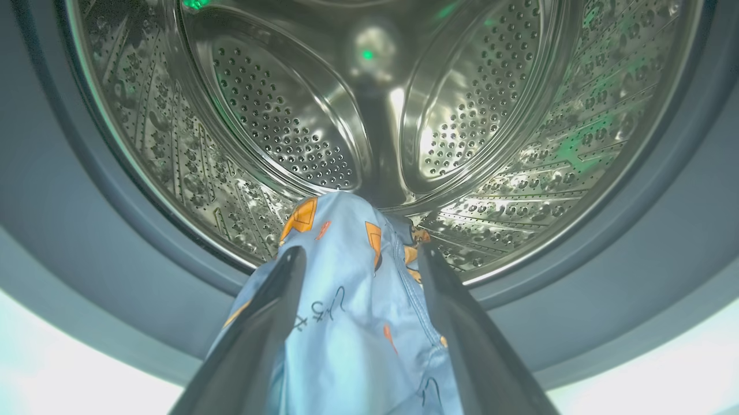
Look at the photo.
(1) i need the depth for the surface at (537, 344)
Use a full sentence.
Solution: Relative to the camera, the surface at (537, 344) sits at a depth of 14.8 centimeters.
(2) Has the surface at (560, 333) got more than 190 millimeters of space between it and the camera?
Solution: nope
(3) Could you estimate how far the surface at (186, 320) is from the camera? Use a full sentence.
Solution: In this image, the depth of the surface at (186, 320) is roughly 15.0 centimeters.
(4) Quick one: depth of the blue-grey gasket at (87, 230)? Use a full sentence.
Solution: Looking through the camera, the blue-grey gasket at (87, 230) is about 12.7 centimeters away.
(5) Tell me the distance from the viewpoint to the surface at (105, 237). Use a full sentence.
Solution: The camera is separated from the surface at (105, 237) by 13.6 centimeters.
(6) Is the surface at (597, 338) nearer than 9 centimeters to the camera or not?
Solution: nope
